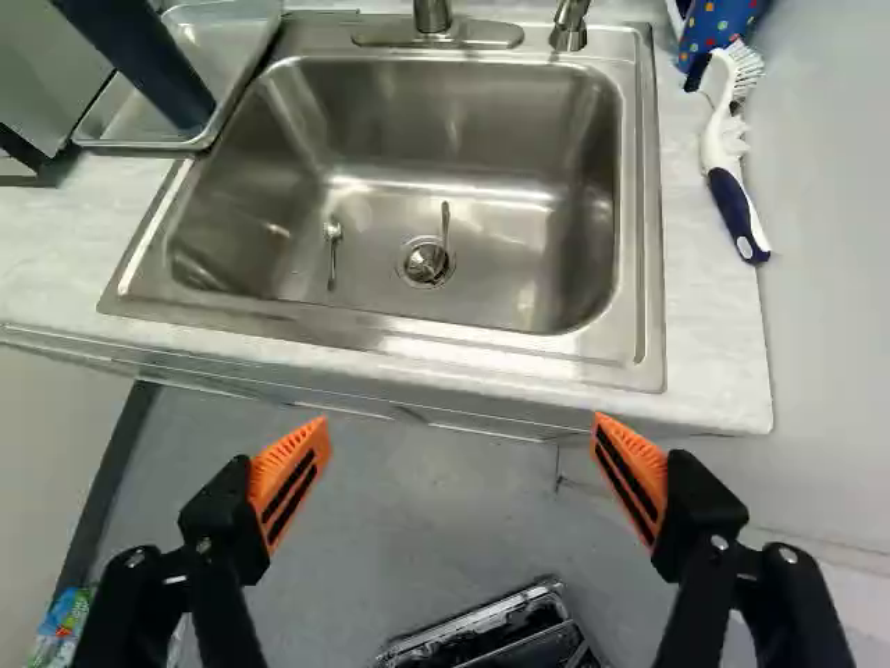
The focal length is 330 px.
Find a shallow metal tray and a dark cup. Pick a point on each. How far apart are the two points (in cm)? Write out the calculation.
Shallow metal tray: at (230, 49), depth ≈ 51.3 cm
Dark cup: at (138, 56), depth ≈ 36.0 cm
Offset across the image ≈ 14.1 cm
Depth offset = 51.3 − 36.0 = 15.3 cm
Straight-line distance = √(offset across the image² + depth offset²) = √(14.1² + 15.3²) = 20.8 cm
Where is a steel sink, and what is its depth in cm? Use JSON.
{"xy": [417, 152], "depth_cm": 60.5}
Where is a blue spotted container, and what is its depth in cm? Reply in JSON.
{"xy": [716, 27], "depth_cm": 35.9}
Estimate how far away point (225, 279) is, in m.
0.455
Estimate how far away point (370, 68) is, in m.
0.494
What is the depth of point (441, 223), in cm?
63.3
